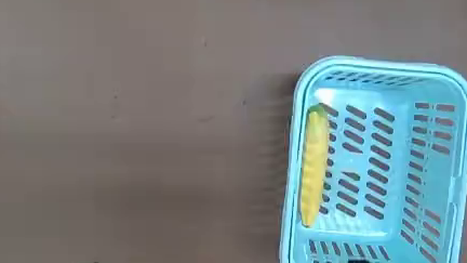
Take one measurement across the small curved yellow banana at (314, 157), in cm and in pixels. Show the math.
Physical size ≈ 17.3 cm
Opposite edges: (308, 226), (319, 105)
Size in pixels = √((319 − 308)² + (226 − 105)²) = 121 px
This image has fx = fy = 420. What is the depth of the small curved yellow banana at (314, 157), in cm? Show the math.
Distance = focal length × physical size ÷ size in pixels = 420 × 17.3 ÷ 121 = 60.0 cm
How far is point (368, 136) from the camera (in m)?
0.61
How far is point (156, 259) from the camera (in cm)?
63.5
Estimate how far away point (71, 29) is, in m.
0.62
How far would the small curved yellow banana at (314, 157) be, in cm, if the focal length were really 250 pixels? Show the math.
Distance = focal length × physical size ÷ size in pixels = 250 × 17.3 ÷ 121 = 35.7 cm
